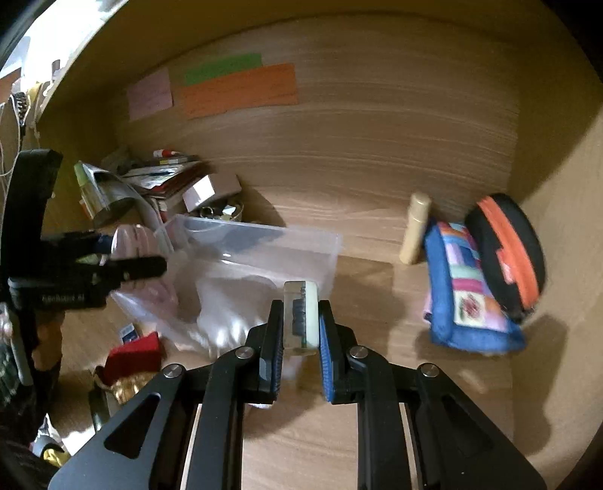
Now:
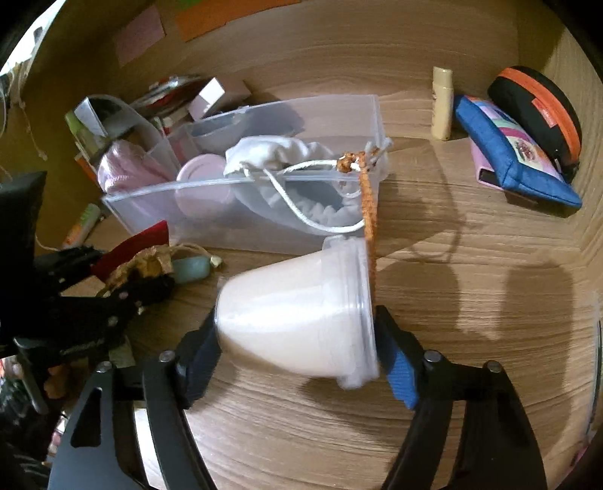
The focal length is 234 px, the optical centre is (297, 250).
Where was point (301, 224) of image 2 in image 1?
hidden
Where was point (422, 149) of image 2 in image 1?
[382, 277]
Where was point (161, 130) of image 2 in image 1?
[158, 212]
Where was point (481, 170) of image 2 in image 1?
[427, 314]
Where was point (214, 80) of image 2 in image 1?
[207, 178]
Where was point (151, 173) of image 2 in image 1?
hidden
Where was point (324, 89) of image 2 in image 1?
[307, 199]
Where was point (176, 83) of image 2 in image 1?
[174, 170]
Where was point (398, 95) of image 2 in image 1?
[375, 213]
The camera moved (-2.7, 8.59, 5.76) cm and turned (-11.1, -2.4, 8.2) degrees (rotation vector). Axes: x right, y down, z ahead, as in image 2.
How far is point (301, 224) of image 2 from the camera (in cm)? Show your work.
Same point in image 1: hidden, so can't triangulate
Depth by eye ≈ 14.5 cm
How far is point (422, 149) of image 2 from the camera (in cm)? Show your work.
Same point in image 1: (382, 277)
Lens distortion: too large to triangulate
Depth by eye ≈ 24.0 cm
